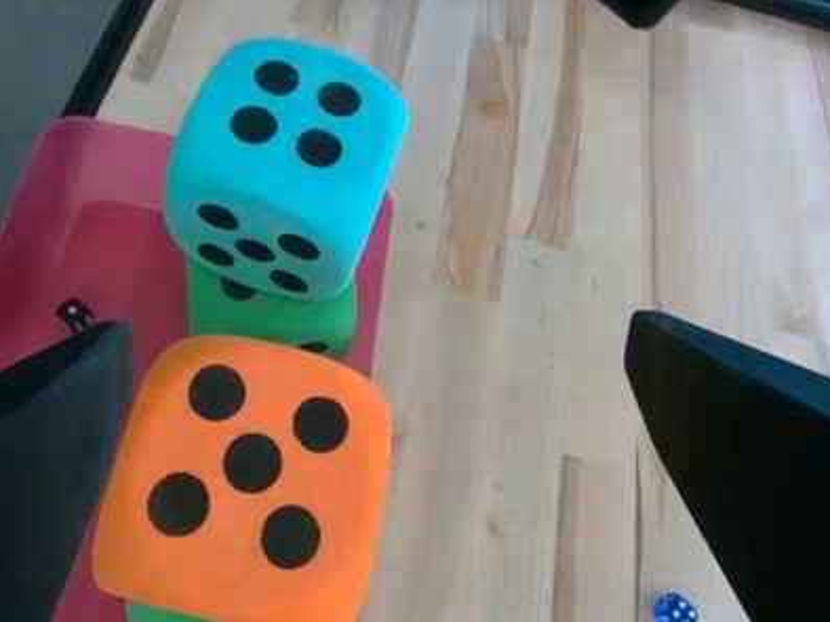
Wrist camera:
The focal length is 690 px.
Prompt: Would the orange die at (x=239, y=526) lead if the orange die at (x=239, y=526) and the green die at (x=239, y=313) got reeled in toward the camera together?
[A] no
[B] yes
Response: B

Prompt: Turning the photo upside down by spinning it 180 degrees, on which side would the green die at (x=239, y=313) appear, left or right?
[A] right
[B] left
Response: A

